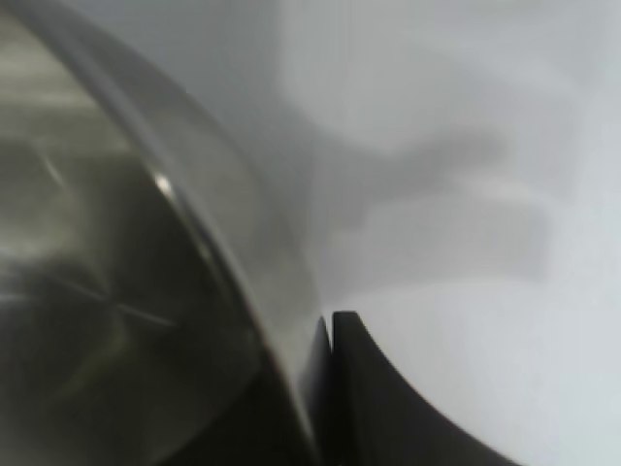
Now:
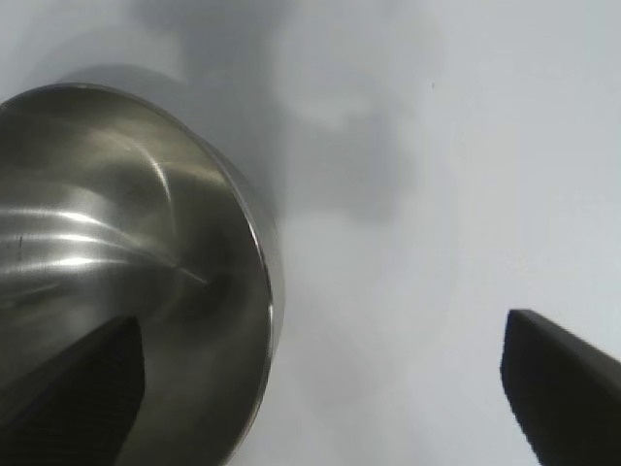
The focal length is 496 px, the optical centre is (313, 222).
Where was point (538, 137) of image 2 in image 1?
out of view
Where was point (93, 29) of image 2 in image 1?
out of view
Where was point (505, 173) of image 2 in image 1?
out of view
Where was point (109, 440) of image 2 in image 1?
on the gripper
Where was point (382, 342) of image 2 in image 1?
out of view
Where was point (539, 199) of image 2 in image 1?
out of view
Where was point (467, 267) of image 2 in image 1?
out of view
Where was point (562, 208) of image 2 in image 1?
out of view
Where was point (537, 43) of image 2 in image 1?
out of view
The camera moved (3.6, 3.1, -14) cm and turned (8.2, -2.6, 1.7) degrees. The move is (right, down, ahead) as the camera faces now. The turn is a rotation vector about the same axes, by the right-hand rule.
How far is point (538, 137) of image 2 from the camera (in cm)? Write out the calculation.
In image 1: out of view, so can't triangulate
Depth by eye ≈ 17.1 cm
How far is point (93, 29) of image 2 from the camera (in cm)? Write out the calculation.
In image 1: out of view, so can't triangulate
Depth by eye ≈ 21.5 cm
